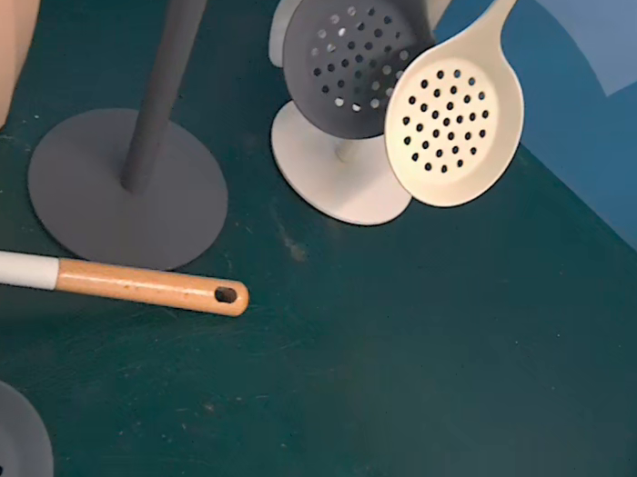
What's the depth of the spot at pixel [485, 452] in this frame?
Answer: 45.0 centimetres
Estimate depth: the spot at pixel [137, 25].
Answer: 51.5 centimetres
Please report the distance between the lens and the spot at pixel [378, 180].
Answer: 53.5 centimetres
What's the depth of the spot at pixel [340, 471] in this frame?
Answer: 39.8 centimetres
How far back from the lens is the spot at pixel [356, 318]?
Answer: 46.1 centimetres
